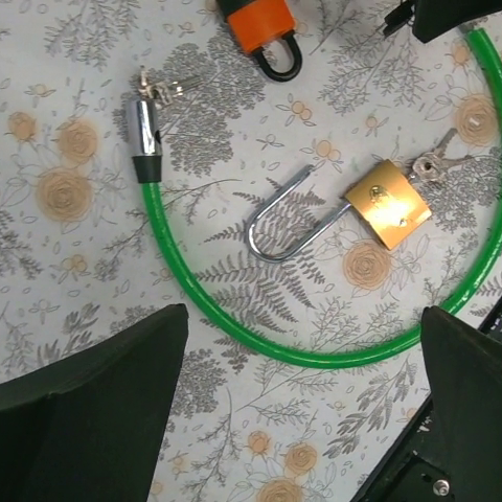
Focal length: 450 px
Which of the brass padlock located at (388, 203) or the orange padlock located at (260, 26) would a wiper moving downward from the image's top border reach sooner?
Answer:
the orange padlock
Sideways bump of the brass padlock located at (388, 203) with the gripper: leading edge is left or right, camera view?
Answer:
right
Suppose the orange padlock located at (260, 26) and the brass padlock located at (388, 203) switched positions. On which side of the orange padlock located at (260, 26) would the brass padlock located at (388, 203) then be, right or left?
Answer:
left
